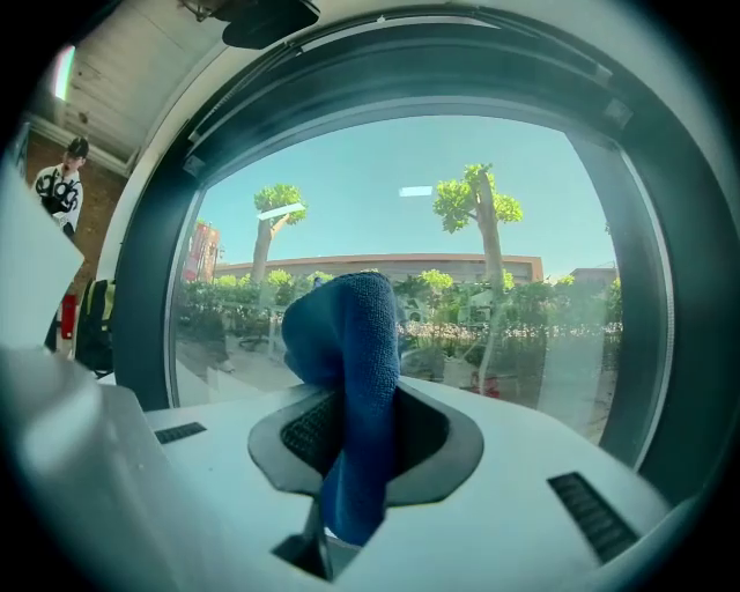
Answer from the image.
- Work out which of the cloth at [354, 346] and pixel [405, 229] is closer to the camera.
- The nearer one is the cloth at [354, 346].
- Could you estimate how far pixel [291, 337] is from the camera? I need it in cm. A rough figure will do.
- Its depth is about 10 centimetres.
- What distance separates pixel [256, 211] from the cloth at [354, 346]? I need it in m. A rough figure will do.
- Looks like 0.31 metres.
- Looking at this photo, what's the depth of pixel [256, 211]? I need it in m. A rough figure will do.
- Somewhere near 0.26 metres.
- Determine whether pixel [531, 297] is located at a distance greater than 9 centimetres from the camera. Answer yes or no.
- Yes.
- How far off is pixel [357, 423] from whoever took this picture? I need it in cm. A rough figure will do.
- 8 centimetres.
